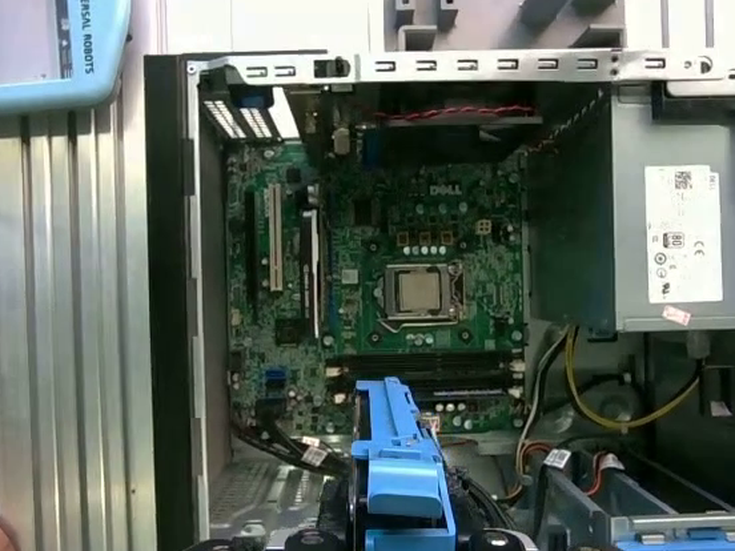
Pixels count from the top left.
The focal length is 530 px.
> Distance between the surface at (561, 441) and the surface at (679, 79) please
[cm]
28.4 centimetres
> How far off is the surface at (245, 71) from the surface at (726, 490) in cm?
38.4 centimetres
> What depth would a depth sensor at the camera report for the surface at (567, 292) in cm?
37.0 centimetres
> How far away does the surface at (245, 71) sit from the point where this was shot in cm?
28.3 centimetres
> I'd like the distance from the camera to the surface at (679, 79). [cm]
29.1 centimetres
